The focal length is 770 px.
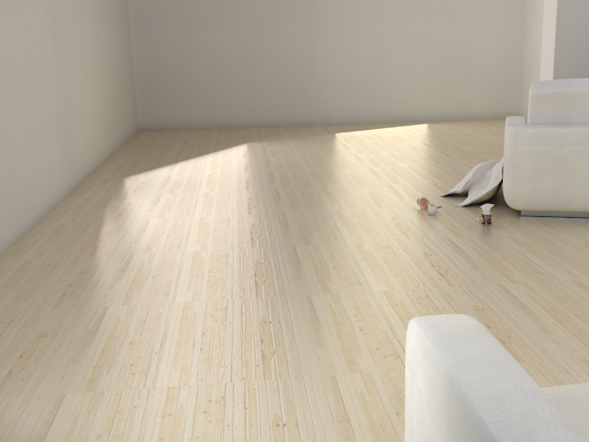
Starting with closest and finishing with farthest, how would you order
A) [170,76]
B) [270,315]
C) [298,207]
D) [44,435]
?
[44,435], [270,315], [298,207], [170,76]

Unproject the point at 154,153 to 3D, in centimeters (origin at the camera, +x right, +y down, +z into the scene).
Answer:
(-149, -71, 841)

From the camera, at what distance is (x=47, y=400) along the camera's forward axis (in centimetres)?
252

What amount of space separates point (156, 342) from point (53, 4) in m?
3.97

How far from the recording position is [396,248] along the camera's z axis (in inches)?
168

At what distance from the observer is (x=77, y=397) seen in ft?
8.32

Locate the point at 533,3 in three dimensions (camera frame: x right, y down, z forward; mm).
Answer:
(3212, -2908, 10400)

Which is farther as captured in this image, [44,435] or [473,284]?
[473,284]

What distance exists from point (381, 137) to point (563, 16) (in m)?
2.47

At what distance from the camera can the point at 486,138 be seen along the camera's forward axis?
8.99 metres

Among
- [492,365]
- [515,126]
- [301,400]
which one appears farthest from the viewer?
[515,126]

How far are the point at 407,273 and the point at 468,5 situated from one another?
7967 millimetres

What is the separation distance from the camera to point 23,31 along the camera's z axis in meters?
5.19

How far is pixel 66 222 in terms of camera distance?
203 inches

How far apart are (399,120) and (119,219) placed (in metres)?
6.60

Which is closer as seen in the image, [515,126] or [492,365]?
[492,365]

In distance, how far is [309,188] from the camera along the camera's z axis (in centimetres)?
612

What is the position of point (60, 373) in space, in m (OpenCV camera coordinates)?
(-0.82, 0.54, 2.73)

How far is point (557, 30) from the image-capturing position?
7.96 metres

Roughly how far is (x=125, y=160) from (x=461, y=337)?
6.89 meters

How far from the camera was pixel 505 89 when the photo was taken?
11101 mm

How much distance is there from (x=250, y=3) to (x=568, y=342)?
28.3 ft

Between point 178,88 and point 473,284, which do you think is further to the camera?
point 178,88
